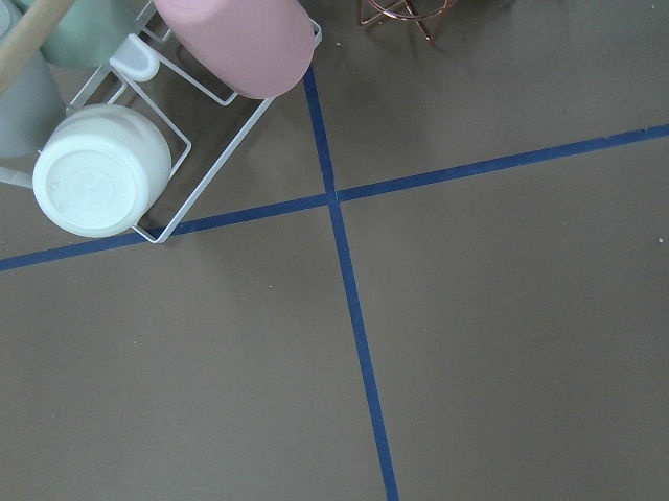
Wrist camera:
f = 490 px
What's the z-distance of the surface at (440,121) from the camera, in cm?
Around 40.6 centimeters.
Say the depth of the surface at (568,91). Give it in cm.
Around 40.2 centimeters.
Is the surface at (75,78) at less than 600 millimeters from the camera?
Yes.
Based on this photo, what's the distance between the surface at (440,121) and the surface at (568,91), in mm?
Around 108 millimeters.
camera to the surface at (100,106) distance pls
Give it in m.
Around 0.305 meters.
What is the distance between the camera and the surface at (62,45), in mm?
Around 311 millimeters.
